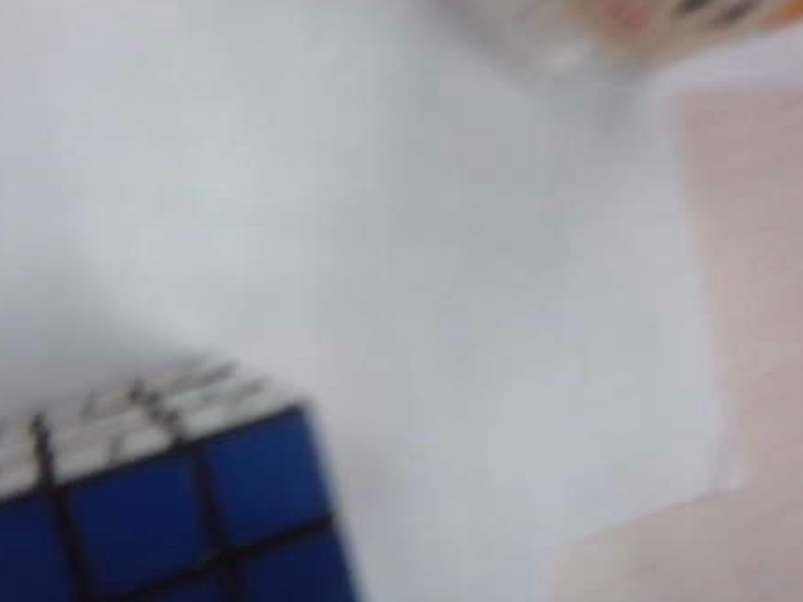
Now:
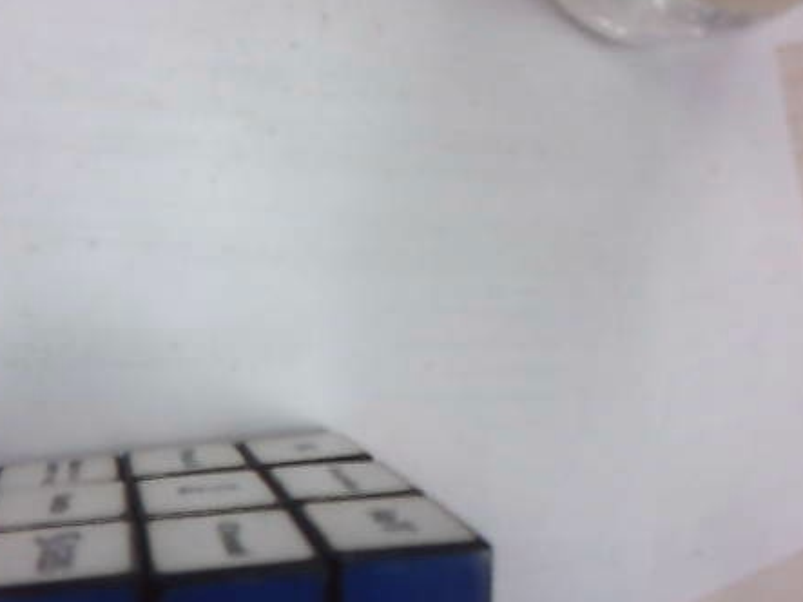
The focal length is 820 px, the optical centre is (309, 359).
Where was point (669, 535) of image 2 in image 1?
[577, 479]
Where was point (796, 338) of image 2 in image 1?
[684, 328]
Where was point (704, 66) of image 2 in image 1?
[617, 107]
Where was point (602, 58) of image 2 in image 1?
[538, 95]
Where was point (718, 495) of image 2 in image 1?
[617, 450]
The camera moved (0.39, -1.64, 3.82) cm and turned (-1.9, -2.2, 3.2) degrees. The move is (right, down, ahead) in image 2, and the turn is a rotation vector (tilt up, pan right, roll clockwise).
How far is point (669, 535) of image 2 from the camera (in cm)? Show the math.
In image 1: (577, 479)
Lens distortion: small
Without the rotation = (577, 479) rotated by (1.9, 2.2, -3.2) degrees = (617, 437)
Parallax in y = 437 - 535 = -98 px
Pixels from centre = 437 - 359 = 78 px
Depth = (focal length · move down - pixels from centre · move ahead) / parallax = (820 · (-1.64) - 78 · 3.82) / (-98) = (-1344.8 - 297.96) / (-98) = -1642.76 / (-98) = 16.8 cm
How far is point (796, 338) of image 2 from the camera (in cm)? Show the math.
In image 1: (684, 328)
Lens distortion: small
Without the rotation = (684, 328) rotated by (1.9, 2.2, -3.2) degrees = (721, 278)
Parallax in x = 721 - 796 = -75 px
Pixels from centre = 721 - 309 = 412 px
Depth = (focal length · move right - pixels from centre · move ahead) / parallax = (820 · 0.39 - 412 · 3.82) / (-75) = (319.8 - 1573.84) / (-75) = -1254.04 / (-75) = 16.7 cm
